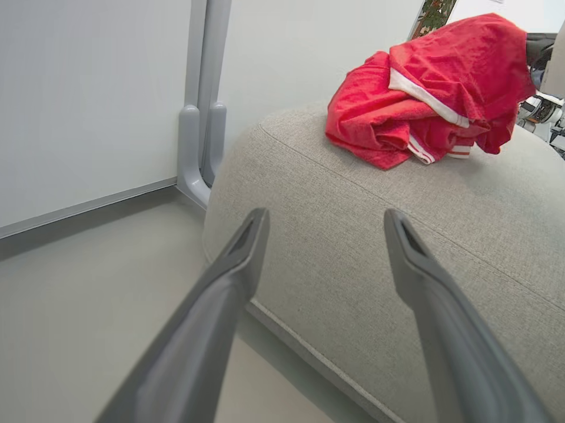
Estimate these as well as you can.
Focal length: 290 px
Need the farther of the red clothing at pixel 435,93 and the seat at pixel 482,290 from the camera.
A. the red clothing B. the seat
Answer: A
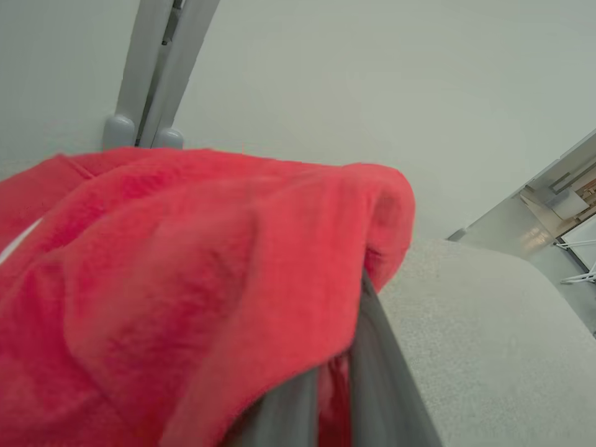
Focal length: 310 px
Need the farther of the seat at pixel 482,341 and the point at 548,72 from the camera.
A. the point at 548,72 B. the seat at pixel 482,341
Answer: A
